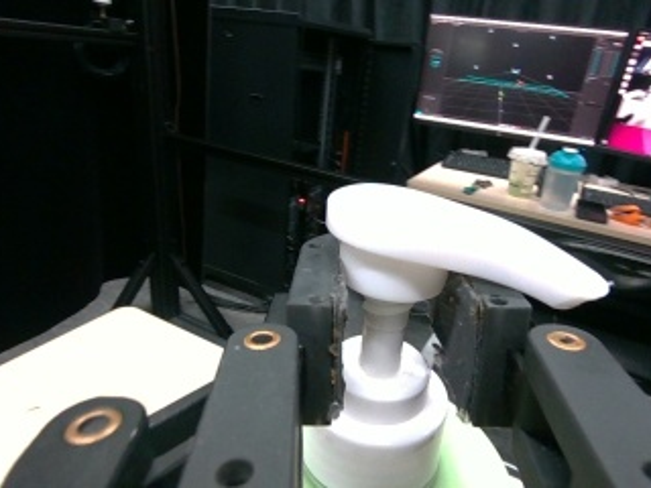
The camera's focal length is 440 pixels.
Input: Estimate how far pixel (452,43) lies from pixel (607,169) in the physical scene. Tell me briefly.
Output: About 0.71 meters apart.
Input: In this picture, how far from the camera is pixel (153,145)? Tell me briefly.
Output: Maybe 1.50 meters.
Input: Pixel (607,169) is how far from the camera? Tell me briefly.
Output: Pixel (607,169) sits about 1.51 meters away.
